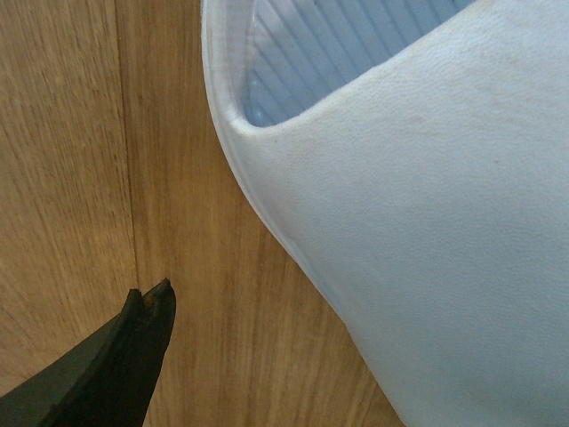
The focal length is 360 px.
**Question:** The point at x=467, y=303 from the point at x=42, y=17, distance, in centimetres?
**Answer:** About 13.4 cm

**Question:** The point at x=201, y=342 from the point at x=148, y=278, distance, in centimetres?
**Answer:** About 3.7 cm

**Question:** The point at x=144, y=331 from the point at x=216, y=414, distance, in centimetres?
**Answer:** About 11.7 cm

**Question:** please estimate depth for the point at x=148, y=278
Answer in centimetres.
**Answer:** About 14.2 cm

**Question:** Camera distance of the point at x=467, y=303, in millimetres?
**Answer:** About 68 mm

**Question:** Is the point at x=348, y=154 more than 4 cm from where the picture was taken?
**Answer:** Yep

